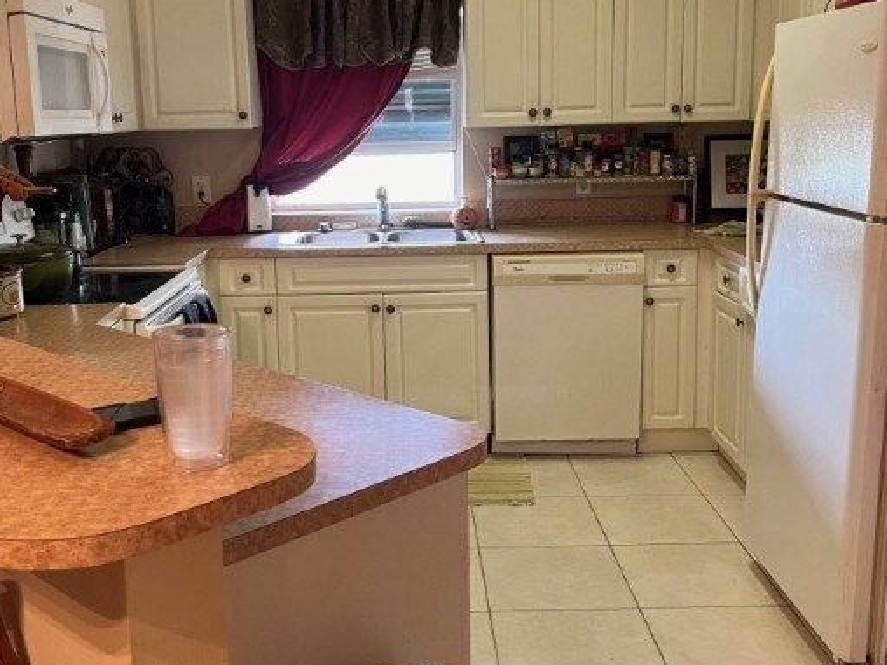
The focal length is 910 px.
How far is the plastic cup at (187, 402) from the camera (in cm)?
94.5
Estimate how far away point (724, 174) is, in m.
4.02
